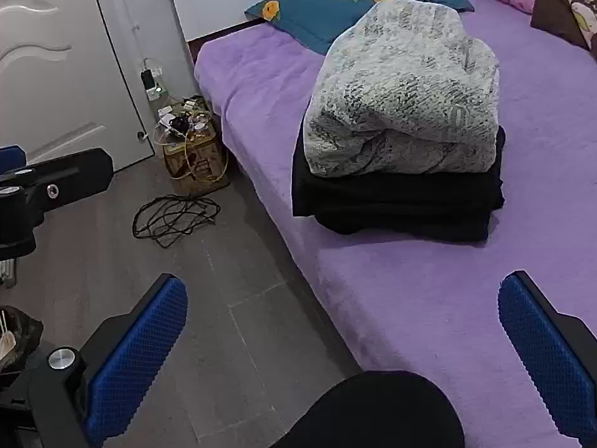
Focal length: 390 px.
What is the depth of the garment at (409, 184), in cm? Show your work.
Physical size: about 29.5 cm
Edge pixels: (292, 184), (500, 184)
Size in pixels = 500 - 292 = 208 px
Depth = focal length * physical size / size in pixels = 390 * 29.5 / 208 = 55.3 cm
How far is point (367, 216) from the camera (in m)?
0.56
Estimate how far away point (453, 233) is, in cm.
53.2
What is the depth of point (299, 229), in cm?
64.0
